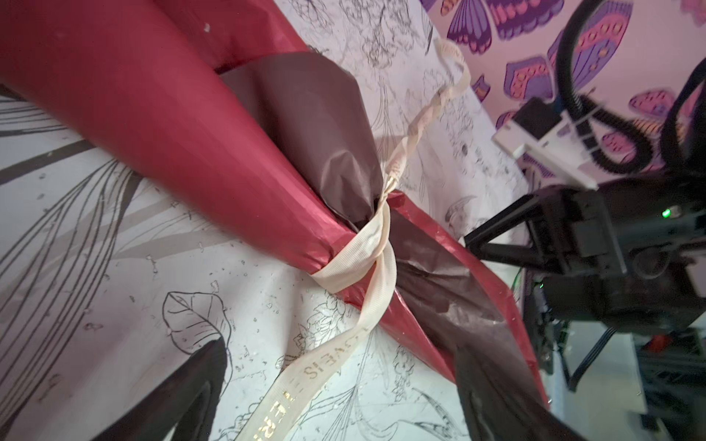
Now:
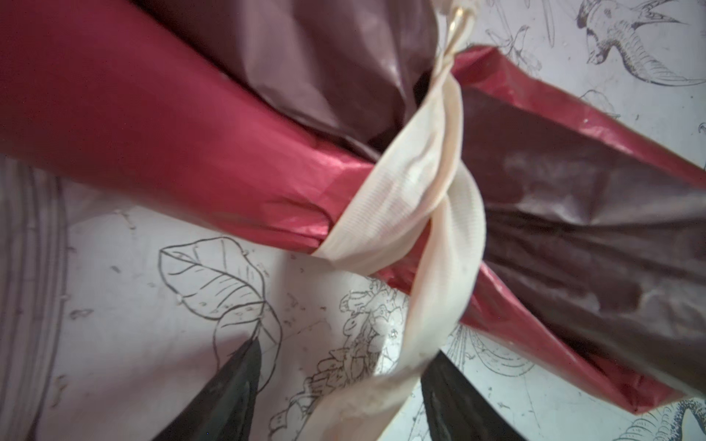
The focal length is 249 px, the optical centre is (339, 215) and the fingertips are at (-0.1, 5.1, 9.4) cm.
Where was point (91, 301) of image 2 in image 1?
[104, 319]
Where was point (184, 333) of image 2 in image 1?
[163, 360]
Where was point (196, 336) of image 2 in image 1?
[170, 364]
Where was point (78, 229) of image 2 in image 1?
[116, 263]
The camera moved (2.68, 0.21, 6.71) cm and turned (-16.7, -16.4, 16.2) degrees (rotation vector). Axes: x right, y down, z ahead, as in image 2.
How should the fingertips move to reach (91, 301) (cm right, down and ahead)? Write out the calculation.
Same point in image 1: (104, 319)
Lens distortion: small
Corrected for the turn = (104, 319) rotated by (16.7, 16.4, -16.2) degrees = (244, 268)
Shift in x = 244 - 91 = 153 px
Pixels from centre = 244 - 339 = -95 px
Depth = (focal length * move right - pixels from centre * move ahead) / shift = (249 * 2.68 - (-95) * 6.71) / 153 = (667.32 - (-637.45)) / 153 = 1304.77 / 153 = 8.5 cm
Right of the camera = (x - centre x) * depth / focal length = (91 - 339) * 8.5 / 249 = -8.5 cm
Down from the camera = (y - centre y) * depth / focal length = (301 - 215) * 8.5 / 249 = 2.9 cm
From the fingertips = (right, down, depth) - fingertips = (-8.5, 2.9, 8.5) - (-0.1, 5.1, 9.4) = (-8.4, -2.2, -0.9) cm
Would the fingertips close on that exact spot? no
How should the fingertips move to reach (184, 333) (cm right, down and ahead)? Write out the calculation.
Same point in image 1: (163, 360)
Lens distortion: small
Corrected for the turn = (163, 360) rotated by (16.7, 16.4, -16.2) degrees = (293, 289)
Shift in x = 293 - 184 = 109 px
Pixels from centre = 293 - 339 = -46 px
Depth = (focal length * move right - pixels from centre * move ahead) / shift = (249 * 2.68 - (-46) * 6.71) / 109 = (667.32 - (-308.66)) / 109 = 975.98 / 109 = 9.0 cm
Right of the camera ~ -5.6 cm
Down from the camera ~ 4.0 cm
From the fingertips = (right, down, depth) - fingertips = (-5.6, 4.0, 9.0) - (-0.1, 5.1, 9.4) = (-5.5, -1.1, -0.4) cm
Would the fingertips close on that exact spot? no
